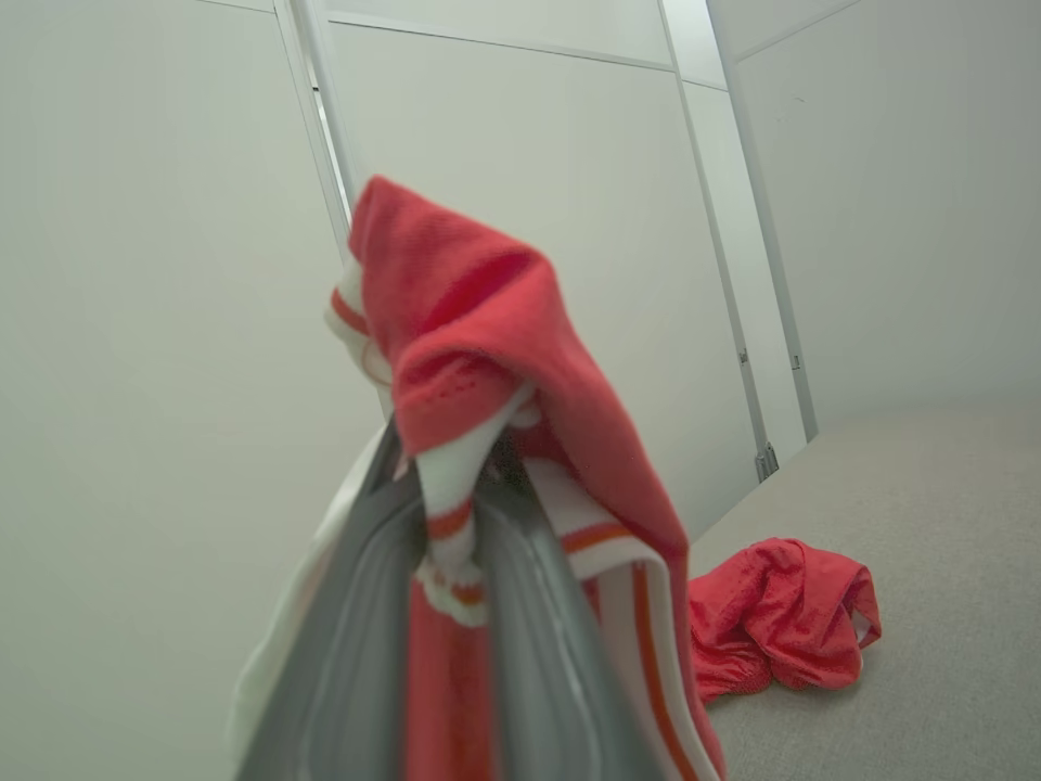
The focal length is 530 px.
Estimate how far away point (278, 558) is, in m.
0.659
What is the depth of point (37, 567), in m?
0.510
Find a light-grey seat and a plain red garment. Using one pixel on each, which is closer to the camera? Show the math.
Light-grey seat: pixel (980, 542), depth ≈ 55.2 cm
Plain red garment: pixel (774, 619), depth ≈ 43.6 cm
Compare the depths: 43.6 < 55.2
Answer: plain red garment
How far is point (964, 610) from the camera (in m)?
0.463
